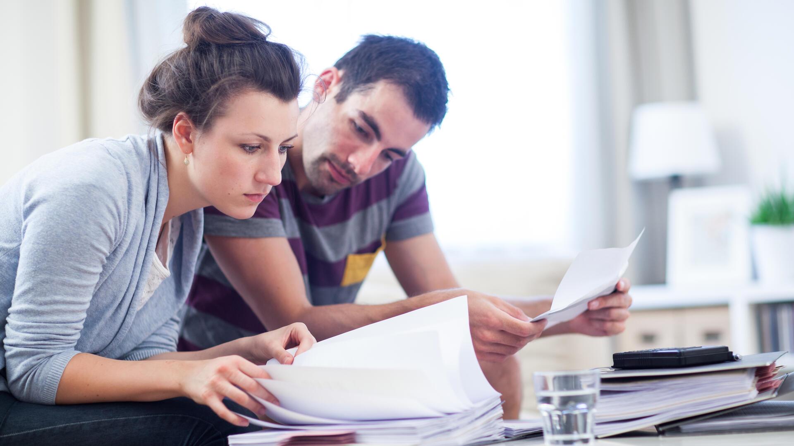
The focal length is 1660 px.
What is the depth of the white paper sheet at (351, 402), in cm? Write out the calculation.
Endpoints: (270, 392), (444, 414)
Real span ≈ 23.6 cm
Apparent span = √((444 - 270)² + (414 - 392)²) = 175 px
Distance from the camera = focal length · real span / apparent span = 1660 · 23.6 / 175 = 223.9 cm
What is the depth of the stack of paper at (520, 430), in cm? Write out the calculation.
Endpoints: (503, 430), (542, 428)
Real span ≈ 5.5 cm
Apparent span = √((542 - 503)² + (430 - 428)²) = 39 px
Distance from the camera = focal length · real span / apparent span = 1660 · 5.5 / 39 = 234.1 cm
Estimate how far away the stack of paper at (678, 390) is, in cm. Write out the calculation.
Endpoints: (596, 403), (780, 386)
Real span ≈ 25.5 cm
Apparent span = √((780 - 596)² + (403 - 386)²) = 185 px
Distance from the camera = focal length · real span / apparent span = 1660 · 25.5 / 185 = 228.8 cm
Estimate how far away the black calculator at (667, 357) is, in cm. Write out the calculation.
Endpoints: (612, 364), (738, 357)
Real span ≈ 17.7 cm
Apparent span = √((738 - 612)² + (364 - 357)²) = 126 px
Distance from the camera = focal length · real span / apparent span = 1660 · 17.7 / 126 = 233.2 cm
